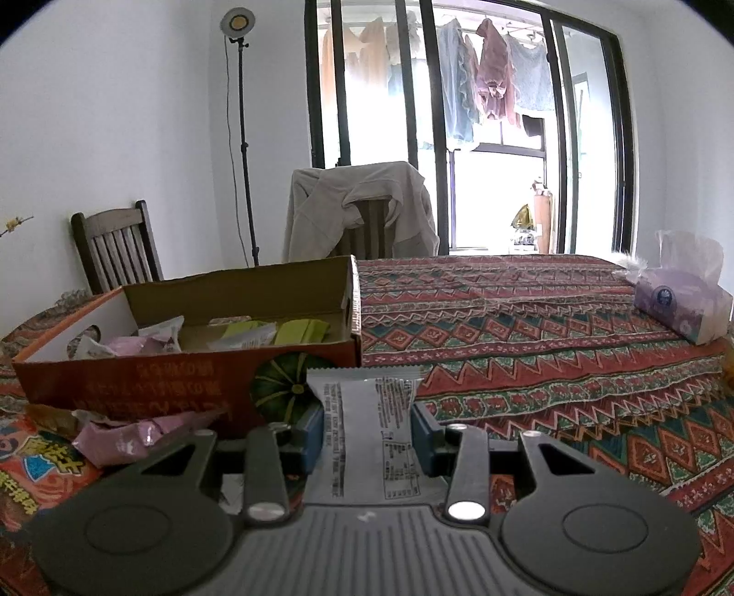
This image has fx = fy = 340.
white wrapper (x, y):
<367, 436>
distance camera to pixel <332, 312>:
41 cm
